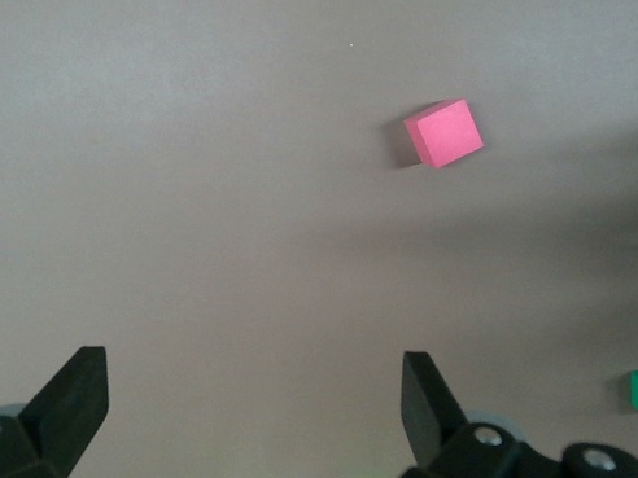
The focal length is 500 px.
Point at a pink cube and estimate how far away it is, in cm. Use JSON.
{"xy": [445, 135], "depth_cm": 56.5}
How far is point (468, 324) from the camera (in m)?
0.665
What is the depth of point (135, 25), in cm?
60.7
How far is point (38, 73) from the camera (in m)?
0.617
